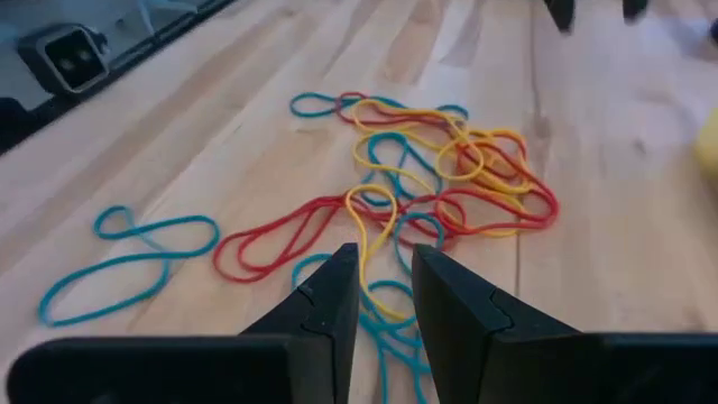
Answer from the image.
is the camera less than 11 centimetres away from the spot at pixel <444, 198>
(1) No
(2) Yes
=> (1)
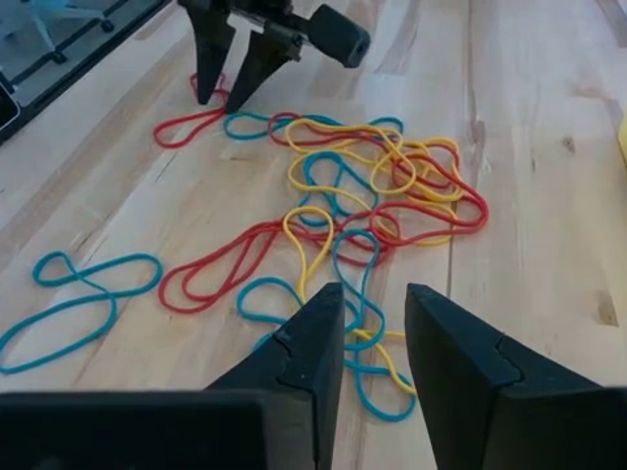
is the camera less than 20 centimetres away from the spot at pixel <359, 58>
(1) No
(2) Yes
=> (1)
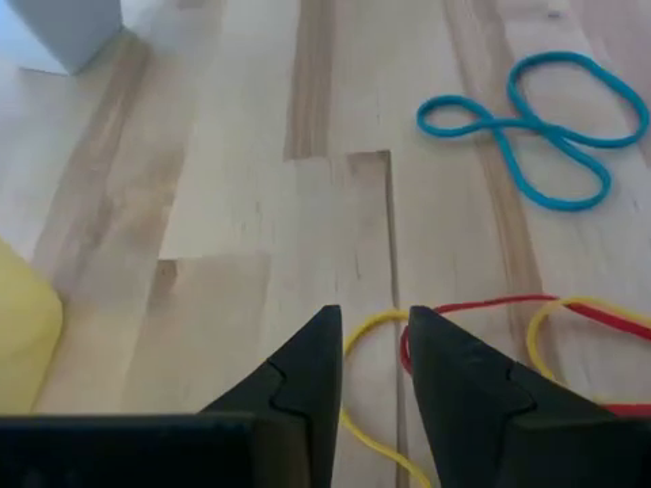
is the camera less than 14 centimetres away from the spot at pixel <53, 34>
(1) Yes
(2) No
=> (2)
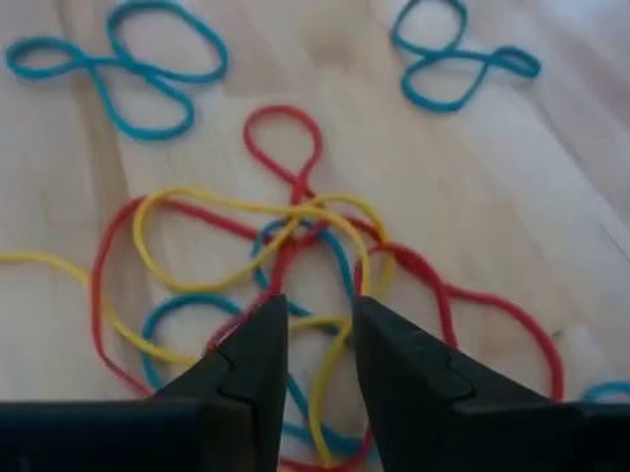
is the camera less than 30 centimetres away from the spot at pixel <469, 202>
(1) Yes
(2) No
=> (1)
